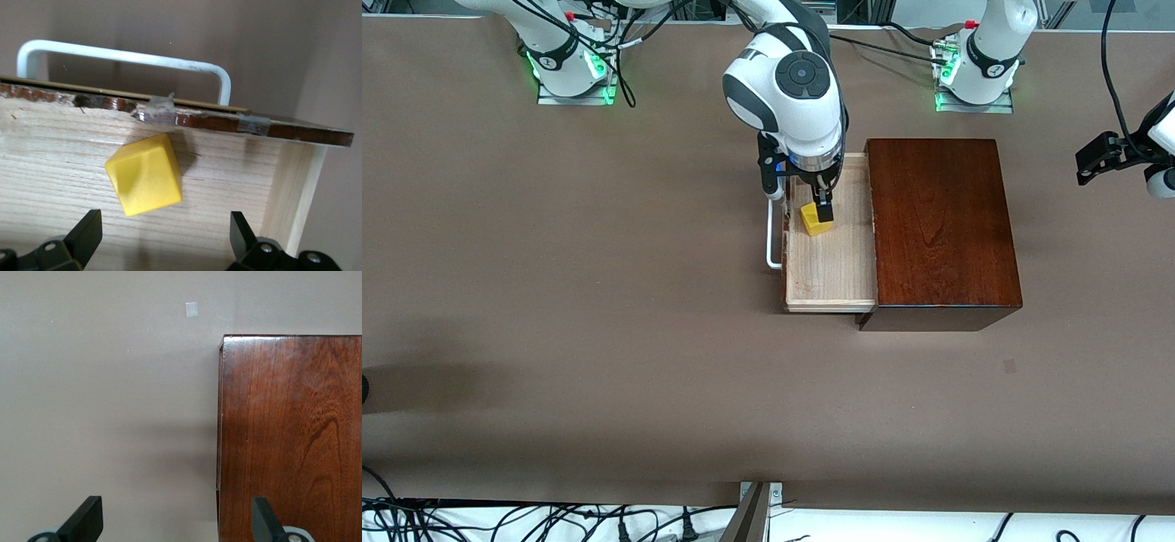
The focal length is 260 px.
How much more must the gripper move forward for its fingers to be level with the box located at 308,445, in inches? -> 8.0
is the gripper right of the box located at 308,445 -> nope
